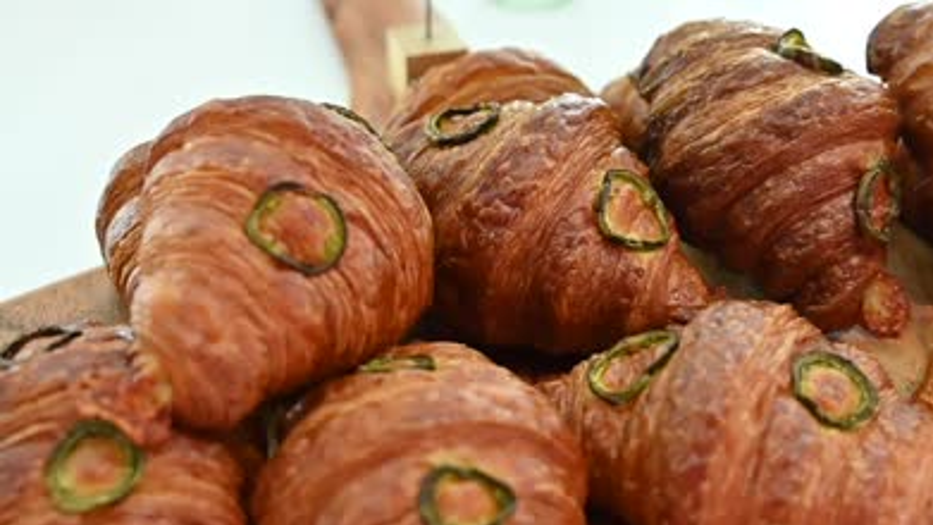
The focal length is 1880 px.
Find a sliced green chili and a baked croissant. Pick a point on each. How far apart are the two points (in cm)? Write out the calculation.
Sliced green chili: pixel (456, 523), depth ≈ 50.3 cm
Baked croissant: pixel (771, 456), depth ≈ 53.3 cm
Gap in the image plane ≈ 8.9 cm
Depth gap = 53.3 - 50.3 = 3.0 cm
Total distance = sqrt(gap in the image plane^2 + depth gap^2) = sqrt(8.9^2 + 3.0^2) = 9.4 cm
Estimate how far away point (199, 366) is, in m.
0.513
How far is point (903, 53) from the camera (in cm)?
68.3
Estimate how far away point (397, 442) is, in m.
0.516
